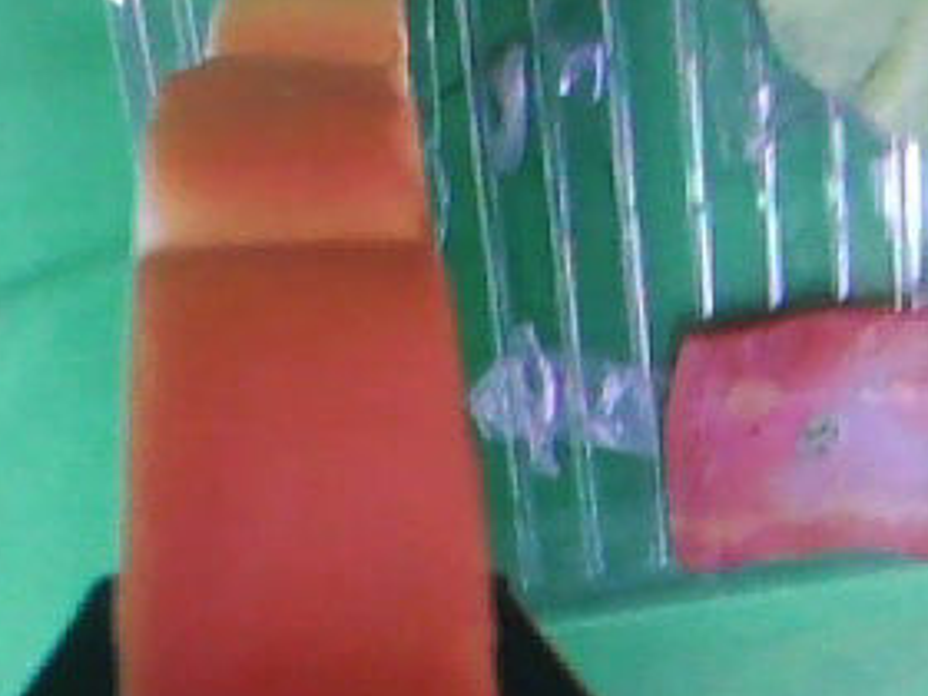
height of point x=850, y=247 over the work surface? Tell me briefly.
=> Its height is 0.000 m.
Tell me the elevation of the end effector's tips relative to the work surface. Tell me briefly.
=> The tips are 0.146 m up.
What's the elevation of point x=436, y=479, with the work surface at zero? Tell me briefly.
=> It's 0.178 m up.
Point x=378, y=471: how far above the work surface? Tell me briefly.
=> Its height is 0.178 m.
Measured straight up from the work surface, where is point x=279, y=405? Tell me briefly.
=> Its height is 0.176 m.
